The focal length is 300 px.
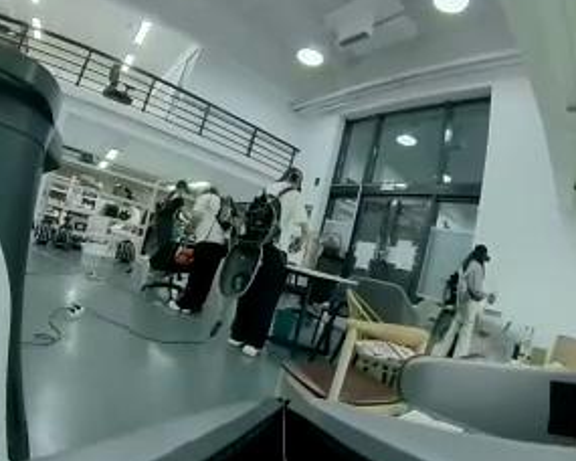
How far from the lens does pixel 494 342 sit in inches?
126.27

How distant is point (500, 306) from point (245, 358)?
339.0cm

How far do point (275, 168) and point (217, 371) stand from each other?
552.6 centimetres

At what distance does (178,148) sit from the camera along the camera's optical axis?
5.493 metres

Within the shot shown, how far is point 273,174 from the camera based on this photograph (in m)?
6.786

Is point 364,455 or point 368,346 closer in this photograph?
point 364,455

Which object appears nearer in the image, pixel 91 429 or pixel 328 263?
pixel 91 429

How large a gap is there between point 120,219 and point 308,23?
4.853 meters

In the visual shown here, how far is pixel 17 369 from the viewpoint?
46.8 centimetres

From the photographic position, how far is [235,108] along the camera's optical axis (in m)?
6.226

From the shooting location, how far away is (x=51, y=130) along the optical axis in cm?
50.7

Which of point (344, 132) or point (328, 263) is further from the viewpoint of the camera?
point (344, 132)

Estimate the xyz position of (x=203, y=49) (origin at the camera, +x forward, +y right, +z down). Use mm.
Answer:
(5613, -1690, -3663)

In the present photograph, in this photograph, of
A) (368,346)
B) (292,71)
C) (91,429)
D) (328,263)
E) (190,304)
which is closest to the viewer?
(91,429)

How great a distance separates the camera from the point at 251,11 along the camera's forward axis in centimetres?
498.5

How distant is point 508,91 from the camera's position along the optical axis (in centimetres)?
399.3

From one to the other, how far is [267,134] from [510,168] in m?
4.781

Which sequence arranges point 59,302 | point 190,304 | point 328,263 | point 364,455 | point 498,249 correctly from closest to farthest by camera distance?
point 364,455
point 59,302
point 190,304
point 498,249
point 328,263

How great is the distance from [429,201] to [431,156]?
0.836m

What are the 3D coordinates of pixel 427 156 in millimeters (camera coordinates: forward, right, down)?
(5203, 2508, -1359)

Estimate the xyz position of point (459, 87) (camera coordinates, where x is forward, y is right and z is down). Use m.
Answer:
(4.614, 2.910, -2.472)

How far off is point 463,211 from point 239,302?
12.973ft

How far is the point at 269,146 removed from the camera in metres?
6.780
